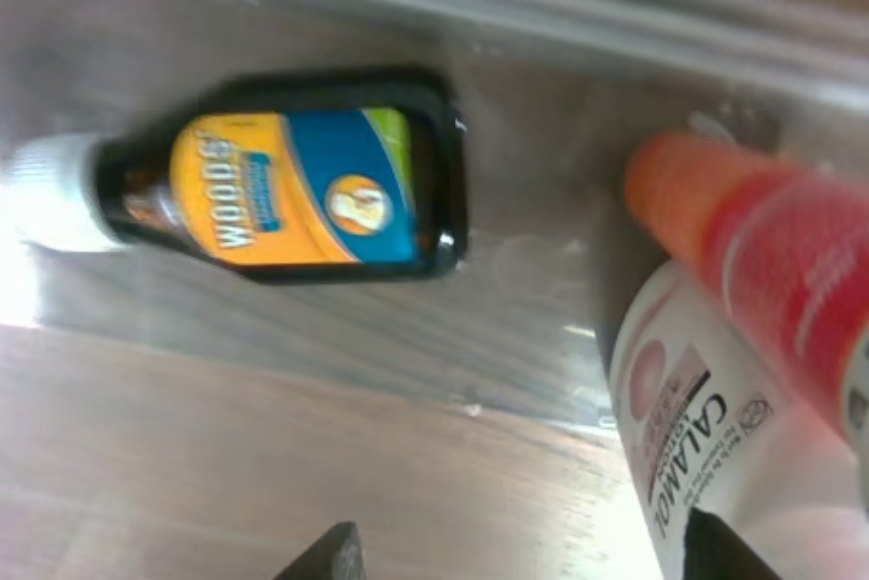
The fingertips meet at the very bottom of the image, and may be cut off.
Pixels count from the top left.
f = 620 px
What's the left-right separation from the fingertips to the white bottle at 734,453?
right: 4.2 cm

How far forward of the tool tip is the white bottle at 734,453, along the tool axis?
1.9 cm

